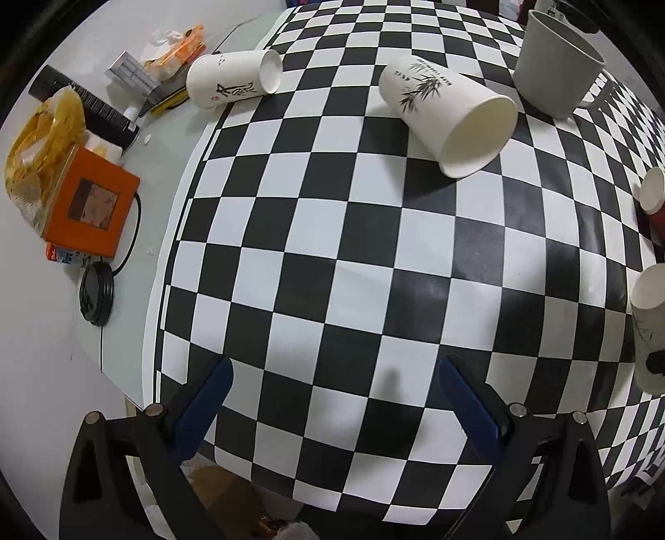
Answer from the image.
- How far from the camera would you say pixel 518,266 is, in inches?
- 6.8 inches
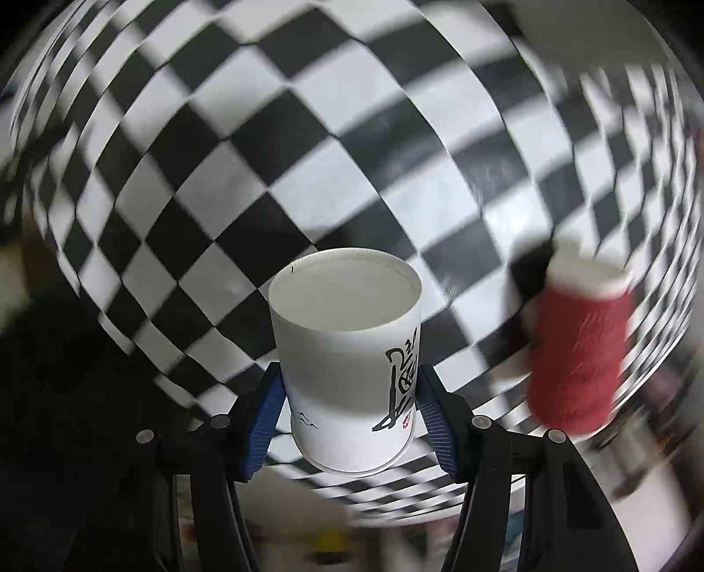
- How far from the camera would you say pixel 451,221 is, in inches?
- 6.5 inches
